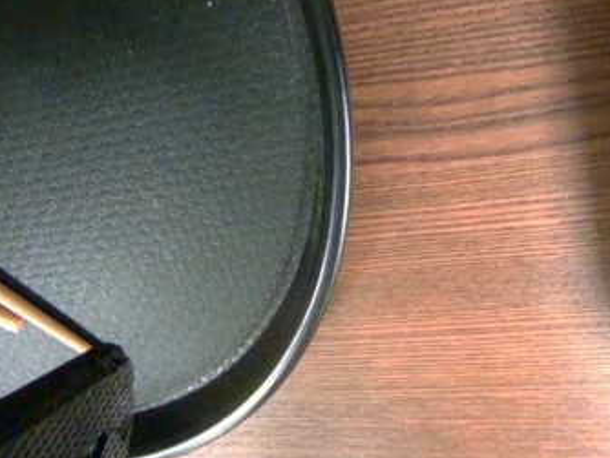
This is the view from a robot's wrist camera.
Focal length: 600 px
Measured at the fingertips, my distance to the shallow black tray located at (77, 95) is eighteen centimetres.
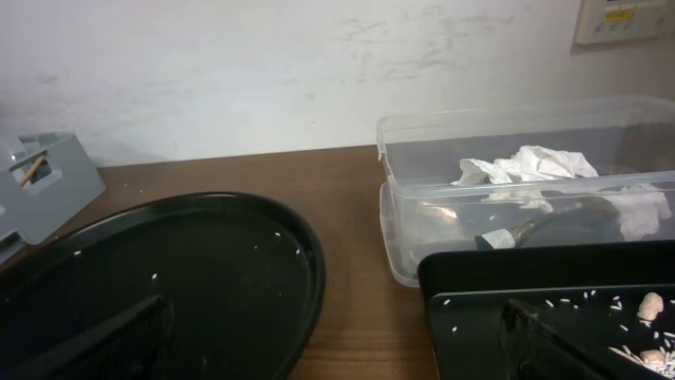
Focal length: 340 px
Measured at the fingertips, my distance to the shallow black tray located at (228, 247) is thirty-three centimetres.
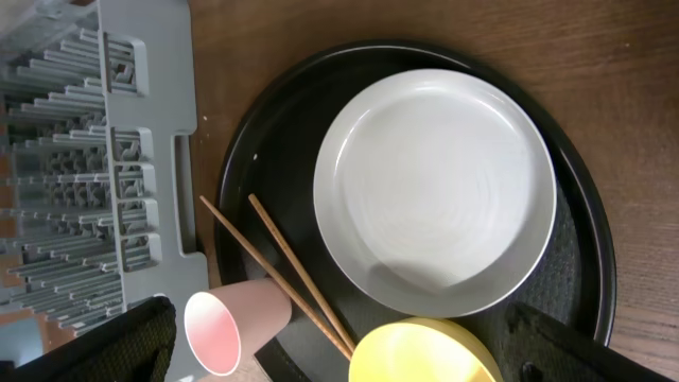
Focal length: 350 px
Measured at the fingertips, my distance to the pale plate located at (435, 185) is twenty centimetres.
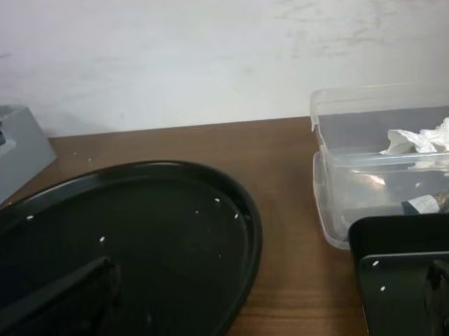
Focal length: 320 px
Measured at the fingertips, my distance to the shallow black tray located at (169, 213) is thirty-three centimetres.
